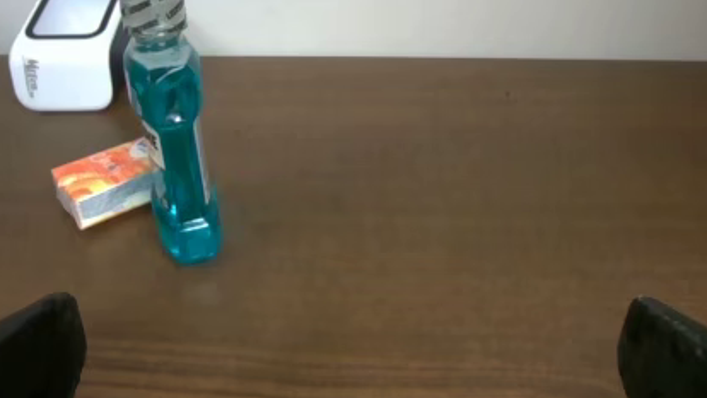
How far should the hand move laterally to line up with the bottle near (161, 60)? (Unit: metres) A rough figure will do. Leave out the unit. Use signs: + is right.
-0.10
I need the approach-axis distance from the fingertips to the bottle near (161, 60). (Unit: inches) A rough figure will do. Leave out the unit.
8
